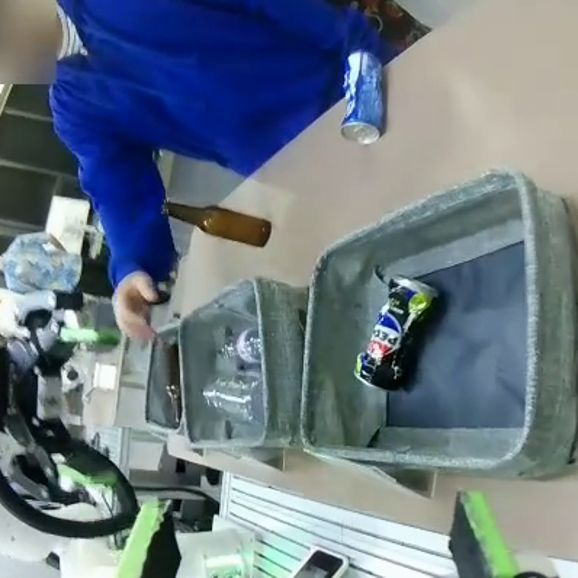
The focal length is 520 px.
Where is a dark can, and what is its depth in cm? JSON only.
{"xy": [395, 333], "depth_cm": 50.3}
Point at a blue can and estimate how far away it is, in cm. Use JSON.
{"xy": [360, 98], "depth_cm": 62.5}
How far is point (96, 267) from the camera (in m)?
4.447
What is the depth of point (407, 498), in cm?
51.9
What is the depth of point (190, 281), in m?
1.284
